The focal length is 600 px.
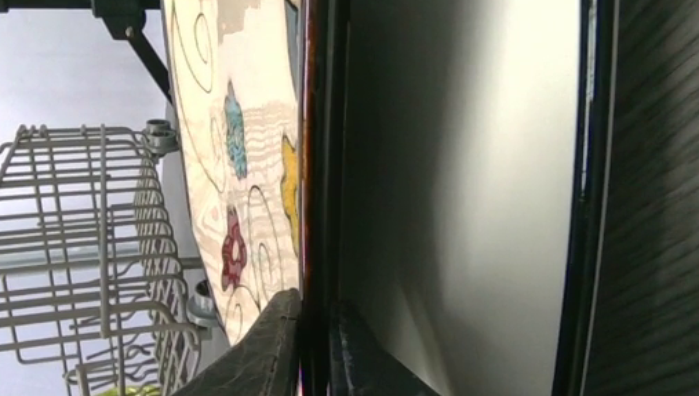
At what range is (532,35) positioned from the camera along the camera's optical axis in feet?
0.339

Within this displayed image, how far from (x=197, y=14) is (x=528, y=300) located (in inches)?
6.09

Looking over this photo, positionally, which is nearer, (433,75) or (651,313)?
(651,313)

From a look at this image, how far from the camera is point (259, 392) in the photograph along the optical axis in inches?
3.37

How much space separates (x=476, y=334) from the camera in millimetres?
126

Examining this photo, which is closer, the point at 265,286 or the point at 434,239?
the point at 434,239

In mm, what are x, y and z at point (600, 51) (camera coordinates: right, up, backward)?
(36, 21, -90)

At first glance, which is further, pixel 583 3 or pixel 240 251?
pixel 240 251

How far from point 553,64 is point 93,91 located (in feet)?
2.326

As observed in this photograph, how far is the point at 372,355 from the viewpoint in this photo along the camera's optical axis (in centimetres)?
10.2

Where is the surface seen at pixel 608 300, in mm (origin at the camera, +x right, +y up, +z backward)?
(44, -18, -103)

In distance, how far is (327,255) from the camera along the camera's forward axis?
126 mm

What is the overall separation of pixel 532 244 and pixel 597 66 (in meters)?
0.032

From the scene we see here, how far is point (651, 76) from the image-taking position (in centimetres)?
9.4

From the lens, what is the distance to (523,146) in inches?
4.22

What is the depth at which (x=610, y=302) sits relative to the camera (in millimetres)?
102

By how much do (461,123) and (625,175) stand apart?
0.119 feet

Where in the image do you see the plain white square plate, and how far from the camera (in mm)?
(468,159), 124 mm
